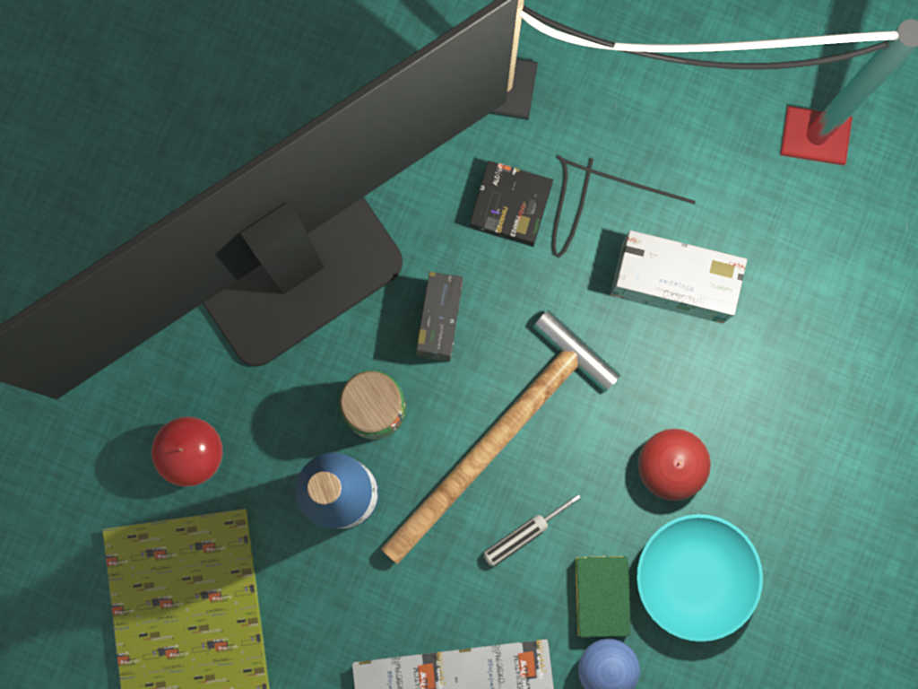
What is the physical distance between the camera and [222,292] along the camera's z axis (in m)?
1.82

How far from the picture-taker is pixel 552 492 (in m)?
1.81

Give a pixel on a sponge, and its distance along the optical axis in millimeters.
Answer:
(602,597), 1768 millimeters

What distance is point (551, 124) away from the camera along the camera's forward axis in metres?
1.85

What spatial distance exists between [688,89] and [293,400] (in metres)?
0.58

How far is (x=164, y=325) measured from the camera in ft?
5.64

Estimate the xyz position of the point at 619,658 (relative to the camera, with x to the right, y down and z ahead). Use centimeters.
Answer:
(17.3, 33.8, 172.5)

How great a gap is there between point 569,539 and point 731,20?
0.63 m

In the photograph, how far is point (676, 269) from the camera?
1759 mm

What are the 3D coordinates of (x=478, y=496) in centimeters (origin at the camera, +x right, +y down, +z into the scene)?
(2.2, 17.1, 180.6)

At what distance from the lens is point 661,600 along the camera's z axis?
178.2cm

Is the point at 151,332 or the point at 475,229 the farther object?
the point at 475,229

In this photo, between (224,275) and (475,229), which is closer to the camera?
(224,275)

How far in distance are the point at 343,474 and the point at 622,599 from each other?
0.38 m

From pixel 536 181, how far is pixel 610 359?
0.22 m

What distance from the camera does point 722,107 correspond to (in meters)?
1.86

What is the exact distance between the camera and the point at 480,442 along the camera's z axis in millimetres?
1793
